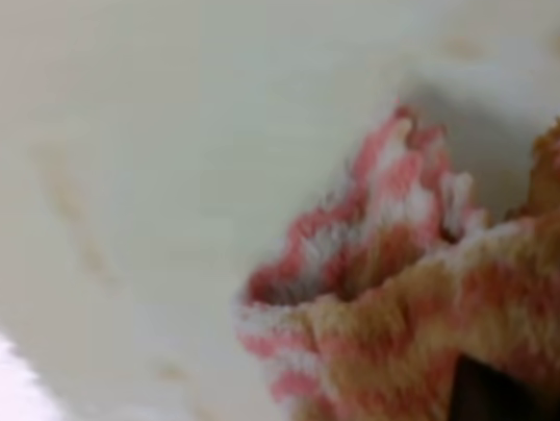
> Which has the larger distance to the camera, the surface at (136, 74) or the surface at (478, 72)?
the surface at (136, 74)
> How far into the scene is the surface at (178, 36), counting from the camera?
about 18.2 centimeters
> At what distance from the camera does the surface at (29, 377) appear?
about 19.1 centimeters
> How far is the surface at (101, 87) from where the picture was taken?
about 18.8 centimeters
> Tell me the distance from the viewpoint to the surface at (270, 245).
about 16.9 centimeters
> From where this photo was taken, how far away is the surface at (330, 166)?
about 16.5 centimeters
